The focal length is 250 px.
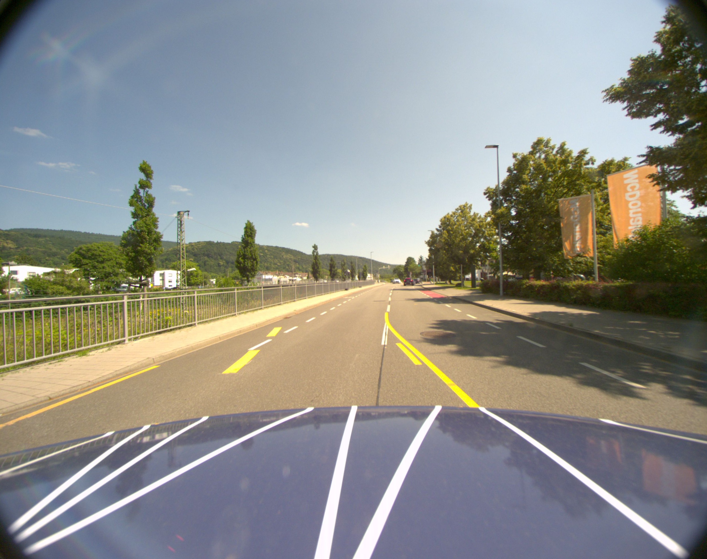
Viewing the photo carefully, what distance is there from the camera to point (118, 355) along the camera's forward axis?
5.92m

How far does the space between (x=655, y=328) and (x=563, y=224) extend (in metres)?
10.2

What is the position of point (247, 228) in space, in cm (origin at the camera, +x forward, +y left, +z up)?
(1596, 690, 342)

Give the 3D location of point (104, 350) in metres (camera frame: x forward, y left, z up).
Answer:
(6.03, 6.09, -1.65)

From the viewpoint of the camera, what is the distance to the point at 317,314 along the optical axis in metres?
12.7

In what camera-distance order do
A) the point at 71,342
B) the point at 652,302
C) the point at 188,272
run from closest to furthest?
the point at 71,342 < the point at 652,302 < the point at 188,272

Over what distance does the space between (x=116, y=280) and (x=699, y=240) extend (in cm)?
10311

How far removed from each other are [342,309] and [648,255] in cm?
1279

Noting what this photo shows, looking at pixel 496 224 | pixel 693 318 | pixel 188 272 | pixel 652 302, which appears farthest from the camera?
pixel 188 272

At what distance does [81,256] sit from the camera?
68992mm

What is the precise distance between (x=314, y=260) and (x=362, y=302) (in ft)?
45.9

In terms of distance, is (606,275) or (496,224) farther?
(496,224)

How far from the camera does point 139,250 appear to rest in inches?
345

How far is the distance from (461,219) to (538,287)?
19.2m

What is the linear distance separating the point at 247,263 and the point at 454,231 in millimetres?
25611

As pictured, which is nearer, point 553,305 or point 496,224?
point 553,305

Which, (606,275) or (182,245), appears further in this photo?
(182,245)

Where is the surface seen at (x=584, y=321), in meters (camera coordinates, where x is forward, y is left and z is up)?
(7.72, -7.12, -1.21)

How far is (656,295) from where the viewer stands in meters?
7.25

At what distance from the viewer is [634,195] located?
11.1 m

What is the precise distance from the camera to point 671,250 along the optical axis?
8.41m

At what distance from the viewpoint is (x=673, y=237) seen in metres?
7.86

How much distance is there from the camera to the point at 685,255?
7959mm
